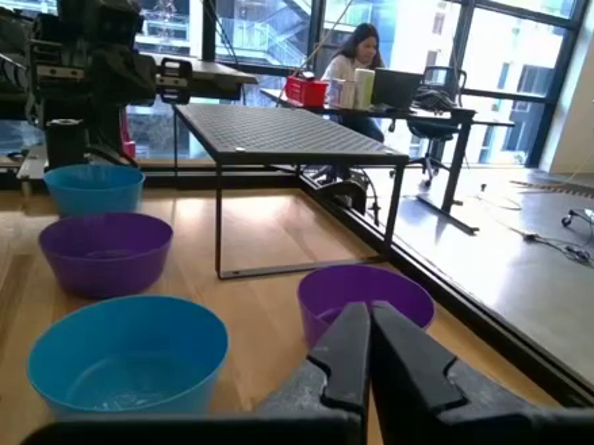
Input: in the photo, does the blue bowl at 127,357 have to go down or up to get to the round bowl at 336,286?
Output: up
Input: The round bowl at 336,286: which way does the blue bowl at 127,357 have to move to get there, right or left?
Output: right
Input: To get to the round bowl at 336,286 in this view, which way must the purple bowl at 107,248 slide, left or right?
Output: right
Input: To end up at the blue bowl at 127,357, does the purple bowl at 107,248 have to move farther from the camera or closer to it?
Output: closer
